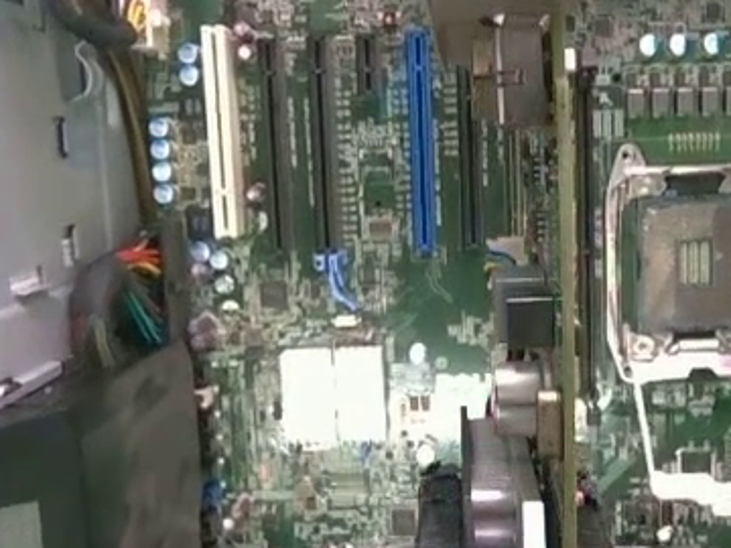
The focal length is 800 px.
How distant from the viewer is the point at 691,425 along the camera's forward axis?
340 millimetres

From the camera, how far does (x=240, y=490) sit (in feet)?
1.212

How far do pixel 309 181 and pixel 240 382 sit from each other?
0.094 meters

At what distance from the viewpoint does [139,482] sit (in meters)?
0.288

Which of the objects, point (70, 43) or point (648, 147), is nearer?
point (70, 43)

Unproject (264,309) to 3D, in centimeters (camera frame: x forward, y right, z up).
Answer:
(35.5, -4.3, -1.5)

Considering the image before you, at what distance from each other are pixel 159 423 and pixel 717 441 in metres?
0.234

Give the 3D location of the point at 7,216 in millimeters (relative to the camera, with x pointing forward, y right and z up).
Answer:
(262, -110, 18)

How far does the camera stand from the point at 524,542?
11.3 cm

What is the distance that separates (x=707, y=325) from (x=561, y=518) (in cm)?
24.5

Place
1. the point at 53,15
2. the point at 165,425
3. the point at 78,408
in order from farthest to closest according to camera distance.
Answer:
the point at 165,425 → the point at 53,15 → the point at 78,408

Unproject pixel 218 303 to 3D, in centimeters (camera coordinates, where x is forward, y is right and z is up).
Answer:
(35.7, -6.3, -1.3)

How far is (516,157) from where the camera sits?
324 mm

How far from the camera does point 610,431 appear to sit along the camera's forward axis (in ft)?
1.127

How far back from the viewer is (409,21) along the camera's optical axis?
1.086 ft

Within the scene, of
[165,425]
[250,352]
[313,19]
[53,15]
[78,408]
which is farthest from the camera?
[250,352]

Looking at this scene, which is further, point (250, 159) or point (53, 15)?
point (250, 159)

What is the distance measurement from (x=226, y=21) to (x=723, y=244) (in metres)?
0.230

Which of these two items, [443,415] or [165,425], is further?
[443,415]

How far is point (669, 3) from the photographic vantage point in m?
0.316

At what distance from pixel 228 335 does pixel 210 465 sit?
0.198 ft

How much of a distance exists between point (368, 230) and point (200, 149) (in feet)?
0.258

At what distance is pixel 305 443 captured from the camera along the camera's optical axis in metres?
0.357
